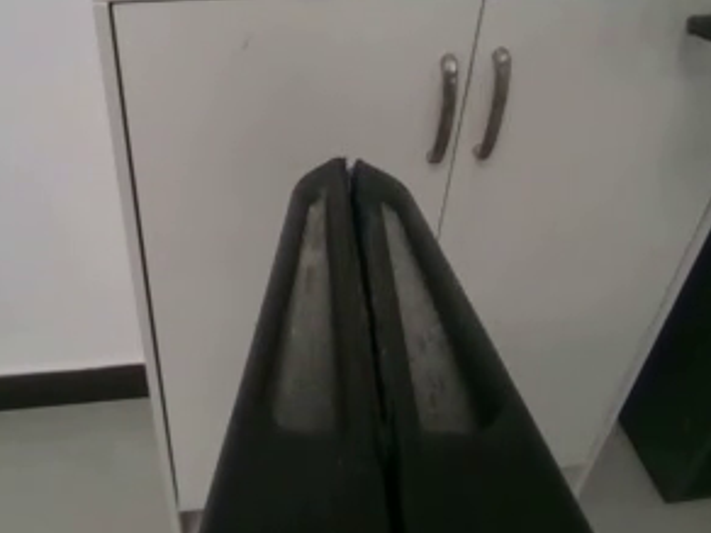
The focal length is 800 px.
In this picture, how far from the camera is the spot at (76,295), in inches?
It's 41.0in away.
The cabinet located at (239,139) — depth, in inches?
Roughly 22.4in.
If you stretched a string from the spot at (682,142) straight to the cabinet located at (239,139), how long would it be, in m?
Close to 0.370m.
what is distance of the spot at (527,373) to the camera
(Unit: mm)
Around 869mm.
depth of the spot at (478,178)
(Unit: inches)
Estimated at 25.8in.
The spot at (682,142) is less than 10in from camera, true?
No
